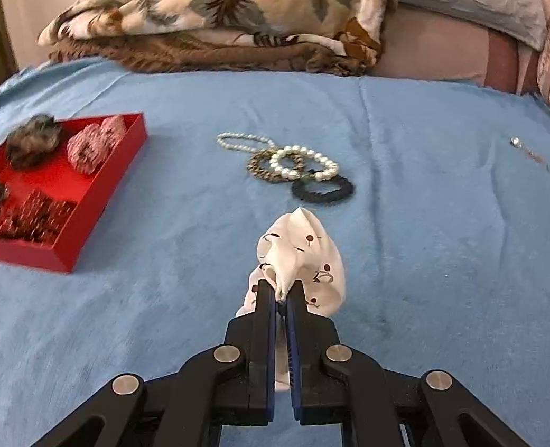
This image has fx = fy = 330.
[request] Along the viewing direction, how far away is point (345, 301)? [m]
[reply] About 0.230m
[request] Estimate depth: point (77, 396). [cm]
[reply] About 16.8cm
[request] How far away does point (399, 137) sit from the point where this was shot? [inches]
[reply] About 15.5in
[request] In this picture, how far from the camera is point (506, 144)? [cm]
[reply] About 38.3cm
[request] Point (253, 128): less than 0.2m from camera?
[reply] No
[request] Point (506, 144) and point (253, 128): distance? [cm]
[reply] About 37.4cm
